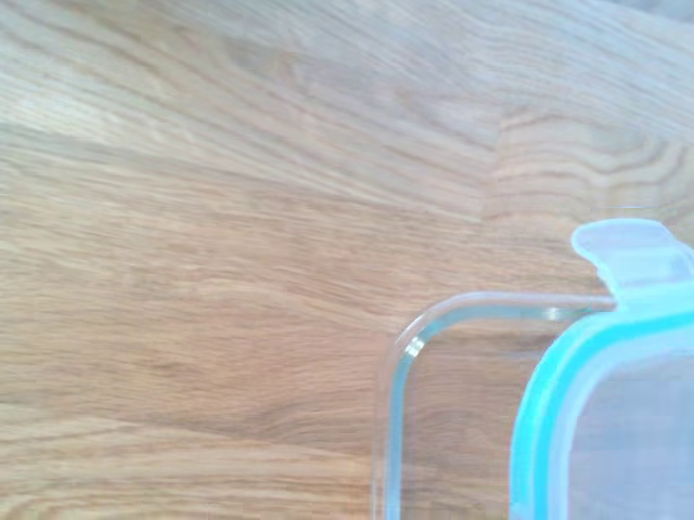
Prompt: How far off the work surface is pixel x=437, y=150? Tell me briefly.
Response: Its height is 0.0 cm.

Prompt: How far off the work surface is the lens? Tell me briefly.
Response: The camera is at 25.4 cm.

